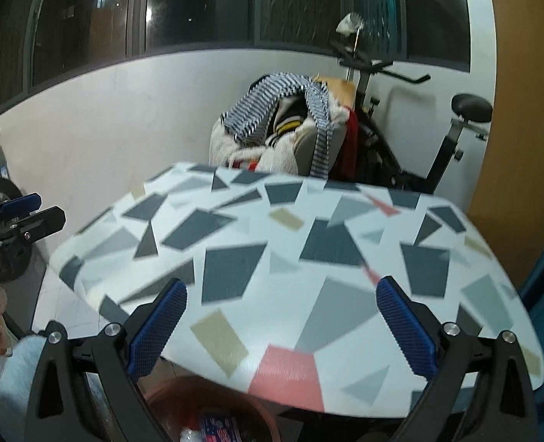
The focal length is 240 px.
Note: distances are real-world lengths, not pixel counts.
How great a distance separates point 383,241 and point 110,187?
4.301 ft

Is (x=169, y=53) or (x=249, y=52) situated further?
(x=249, y=52)

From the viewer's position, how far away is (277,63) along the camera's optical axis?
1179mm

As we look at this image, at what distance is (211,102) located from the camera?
1.14m

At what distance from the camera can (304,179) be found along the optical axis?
0.69 metres

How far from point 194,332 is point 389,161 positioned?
39.77 inches

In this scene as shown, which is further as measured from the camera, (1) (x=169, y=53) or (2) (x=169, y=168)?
(1) (x=169, y=53)

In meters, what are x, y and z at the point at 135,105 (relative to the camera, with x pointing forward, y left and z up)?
(0.952, 0.701, 0.573)

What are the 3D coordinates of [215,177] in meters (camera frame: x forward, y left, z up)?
(0.711, 0.175, 0.135)

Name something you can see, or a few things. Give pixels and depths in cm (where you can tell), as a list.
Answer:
- exercise bike [443,160]: 79.8 cm
- brown round trash bin [167,395]: 32.5 cm
- patterned table [282,260]: 39.4 cm
- striped shirt [282,121]: 91.6 cm
- blue printed packet [220,436]

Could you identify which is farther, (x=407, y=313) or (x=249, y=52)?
(x=249, y=52)

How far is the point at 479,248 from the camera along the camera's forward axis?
1.235ft

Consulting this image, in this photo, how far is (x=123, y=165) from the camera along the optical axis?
42.20 inches

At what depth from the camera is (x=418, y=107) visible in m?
1.04

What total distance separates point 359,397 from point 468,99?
1.03 metres

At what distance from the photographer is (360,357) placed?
0.772ft

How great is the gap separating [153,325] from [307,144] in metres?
0.82

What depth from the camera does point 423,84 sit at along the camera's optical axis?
3.130 feet
